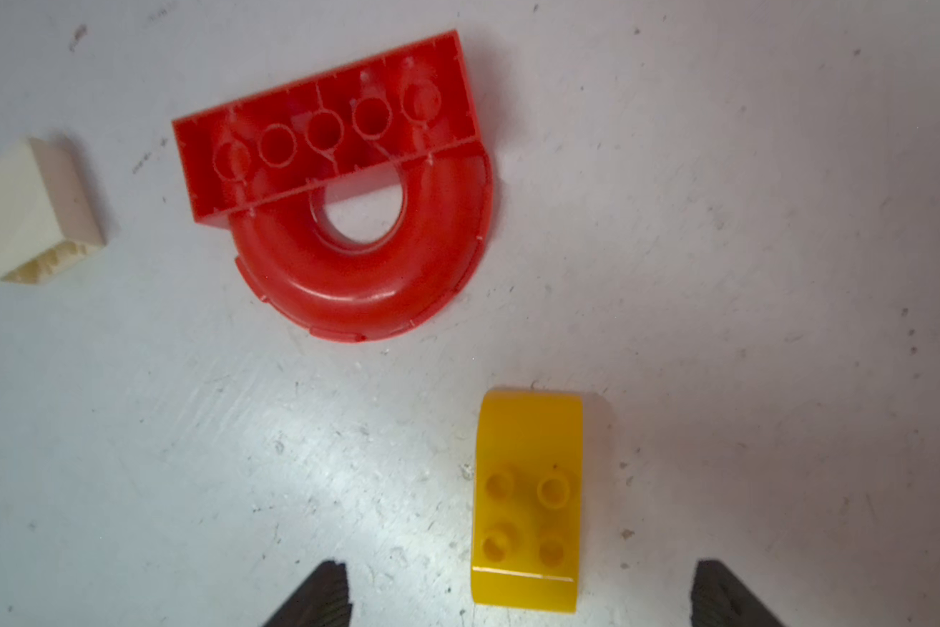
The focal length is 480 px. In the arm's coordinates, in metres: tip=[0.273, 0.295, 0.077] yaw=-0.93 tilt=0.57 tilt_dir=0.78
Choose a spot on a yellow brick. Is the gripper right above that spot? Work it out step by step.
Yellow brick: pixel (526, 504)
Going straight down, the gripper lands at: (533, 515)
Gap right in the picture ≈ -0.002 m
Gap up in the picture ≈ 0.003 m
Picture right, in the arm's axes = (cos(yaw), sin(yaw)) = (cos(-0.93), sin(-0.93)) = (0.598, -0.802)
Picture up, in the arm's axes = (-sin(yaw), cos(yaw)) = (0.802, 0.598)
Move = gap right × picture right + gap up × picture up = -0.002 × (0.598, -0.802) + 0.003 × (0.802, 0.598) = (0.001, 0.003) m
Goal = tip + move = (0.273, 0.295) + (0.001, 0.003) = (0.274, 0.298) m
Distance to move = √(0.001² + 0.003²) = 0.003 m
Lined up (within 0.02 m)? 0.003 < 0.02, so yes
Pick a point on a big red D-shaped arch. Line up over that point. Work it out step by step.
Big red D-shaped arch: pixel (337, 184)
Going straight down, the gripper lands at: (533, 515)
Gap right in the picture ≈ -0.064 m
Gap up in the picture ≈ 0.095 m
Picture right, in the arm's axes = (cos(yaw), sin(yaw)) = (cos(-0.93), sin(-0.93)) = (0.598, -0.802)
Picture up, in the arm's axes = (-sin(yaw), cos(yaw)) = (0.802, 0.598)
Move = gap right × picture right + gap up × picture up = -0.064 × (0.598, -0.802) + 0.095 × (0.802, 0.598) = (0.038, 0.108) m
Goal = tip + move = (0.273, 0.295) + (0.038, 0.108) = (0.311, 0.403) m
Distance to move = √(0.038² + 0.108²) = 0.114 m
Lined up to begin with (within 0.02 m)? 0.114 ≥ 0.02, so no
